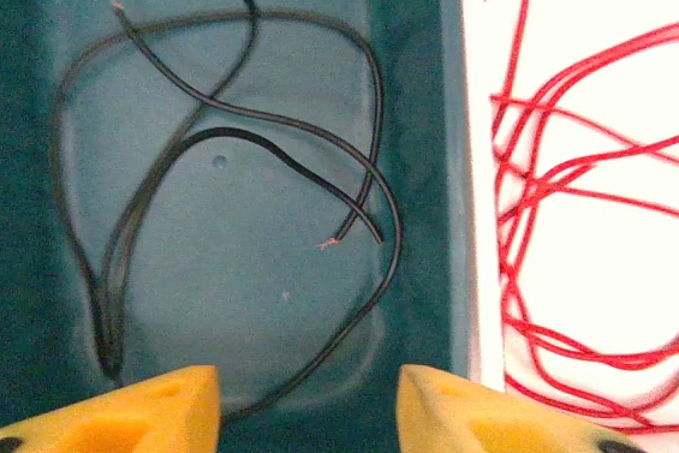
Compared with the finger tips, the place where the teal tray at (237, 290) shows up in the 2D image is higher.
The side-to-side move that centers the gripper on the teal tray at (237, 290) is 31 millimetres to the left.
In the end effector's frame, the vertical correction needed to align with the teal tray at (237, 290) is 46 millimetres down.
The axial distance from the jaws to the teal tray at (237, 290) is 100 millimetres.
